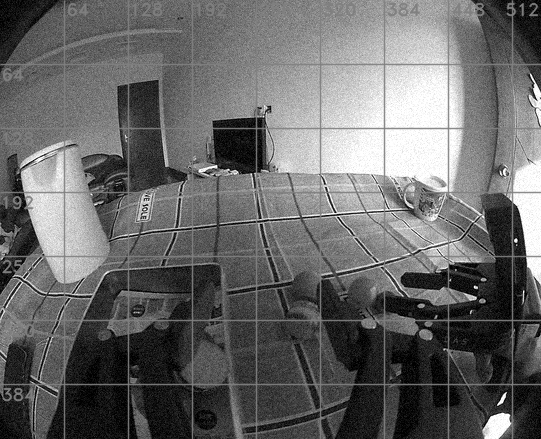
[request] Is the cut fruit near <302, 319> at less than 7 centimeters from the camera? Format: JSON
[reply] {"answer": false}
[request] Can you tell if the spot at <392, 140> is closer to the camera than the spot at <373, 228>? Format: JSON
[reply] {"answer": false}
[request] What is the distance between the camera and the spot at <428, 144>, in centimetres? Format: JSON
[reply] {"answer_cm": 81}
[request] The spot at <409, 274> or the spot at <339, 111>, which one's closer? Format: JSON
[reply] {"answer": "spot at <409, 274>"}
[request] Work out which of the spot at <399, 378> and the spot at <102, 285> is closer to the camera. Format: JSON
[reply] {"answer": "spot at <399, 378>"}
